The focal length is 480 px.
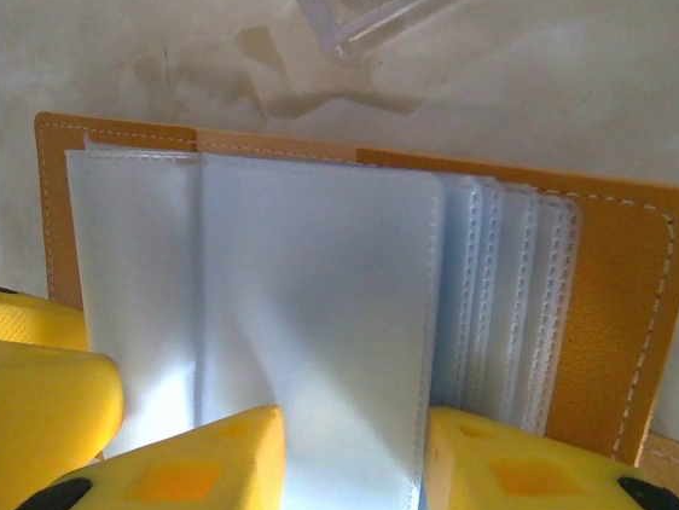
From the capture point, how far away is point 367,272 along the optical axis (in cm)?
8.3

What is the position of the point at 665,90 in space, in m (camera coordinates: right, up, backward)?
(0.050, 0.025, -0.070)

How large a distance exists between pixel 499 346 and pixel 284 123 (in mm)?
65

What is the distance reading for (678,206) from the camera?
0.227 feet

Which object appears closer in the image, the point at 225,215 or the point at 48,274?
the point at 225,215

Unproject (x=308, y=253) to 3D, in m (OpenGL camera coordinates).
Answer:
(-0.006, 0.000, -0.088)

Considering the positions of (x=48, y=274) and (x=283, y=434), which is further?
(x=48, y=274)

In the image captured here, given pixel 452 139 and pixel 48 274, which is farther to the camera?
pixel 48 274

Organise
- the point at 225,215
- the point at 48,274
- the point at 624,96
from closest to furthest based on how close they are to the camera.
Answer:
the point at 624,96, the point at 225,215, the point at 48,274

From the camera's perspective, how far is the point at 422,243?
79mm

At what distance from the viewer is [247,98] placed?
0.359 feet

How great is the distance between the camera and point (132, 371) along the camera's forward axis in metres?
0.113

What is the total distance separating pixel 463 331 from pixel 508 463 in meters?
0.022

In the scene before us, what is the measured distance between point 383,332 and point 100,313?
0.230 ft

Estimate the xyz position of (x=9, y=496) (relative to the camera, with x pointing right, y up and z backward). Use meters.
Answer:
(-0.052, -0.038, -0.076)

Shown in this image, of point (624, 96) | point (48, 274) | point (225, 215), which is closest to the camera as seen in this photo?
point (624, 96)

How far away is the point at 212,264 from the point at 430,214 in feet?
0.155

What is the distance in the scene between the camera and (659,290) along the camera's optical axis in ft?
0.231

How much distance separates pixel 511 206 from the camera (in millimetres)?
75

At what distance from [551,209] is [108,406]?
8.9 cm

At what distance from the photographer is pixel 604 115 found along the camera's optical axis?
75 millimetres

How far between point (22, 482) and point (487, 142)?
95 mm

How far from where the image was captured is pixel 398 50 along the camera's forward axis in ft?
0.296
